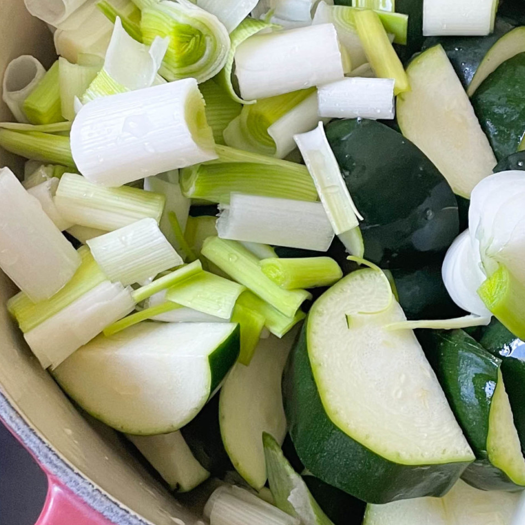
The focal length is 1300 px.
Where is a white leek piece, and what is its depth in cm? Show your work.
Pixel: (141, 133)
Endpoints: (71, 151), (204, 117)
Size in pixels = sqrt((204 - 71)^2 + (151 - 117)^2) = 137 px
Real size: about 4.0 cm
Depth = focal length * real size / size in pixels = 1300 * 4.0 / 137 = 38.0 cm
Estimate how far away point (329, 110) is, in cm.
41.4
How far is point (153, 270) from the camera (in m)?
0.39
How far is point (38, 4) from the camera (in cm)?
41.3
